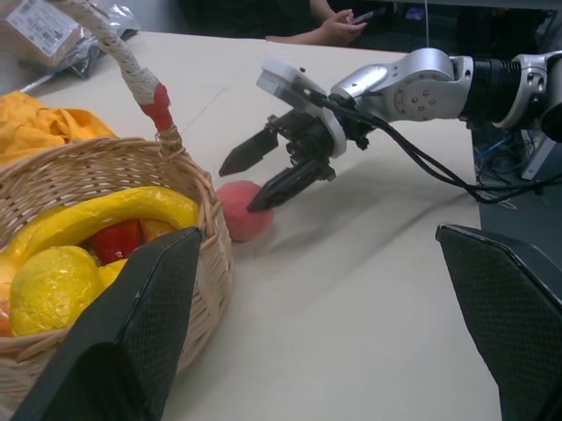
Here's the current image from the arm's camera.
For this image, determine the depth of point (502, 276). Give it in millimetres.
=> The depth is 73 millimetres.
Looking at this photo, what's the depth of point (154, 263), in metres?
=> Estimated at 0.071 metres.
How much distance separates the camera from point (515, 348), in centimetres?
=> Approximately 6.9 centimetres.
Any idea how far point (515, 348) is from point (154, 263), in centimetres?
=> They're about 7.5 centimetres apart.
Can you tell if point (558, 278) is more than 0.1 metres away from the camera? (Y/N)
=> N
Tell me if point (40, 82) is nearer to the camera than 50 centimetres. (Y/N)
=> N
